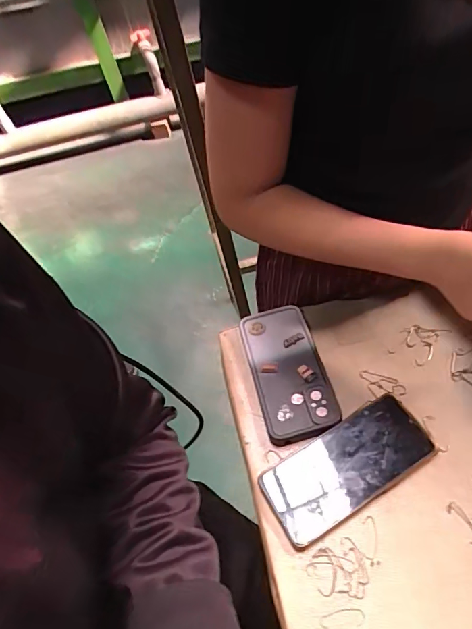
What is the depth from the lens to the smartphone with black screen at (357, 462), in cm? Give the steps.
Edge pixels: (275, 516), (417, 421)
Actual span across the view ≈ 16.8 cm
Apparent span = sqrt((417 - 275)^2 + (516 - 421)^2) = 171 px
Focal length ≈ 420 px
Depth = focal length * actual span / apparent span = 420 * 16.8 / 171 = 41.3 cm
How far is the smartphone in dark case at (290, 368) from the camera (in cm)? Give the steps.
Edge pixels: (272, 309), (308, 438)
Actual span across the view ≈ 15.4 cm
Apparent span = sqrt((308 - 272)^2 + (438 - 309)^2) = 134 px
Depth = focal length * actual span / apparent span = 420 * 15.4 / 134 = 48.3 cm
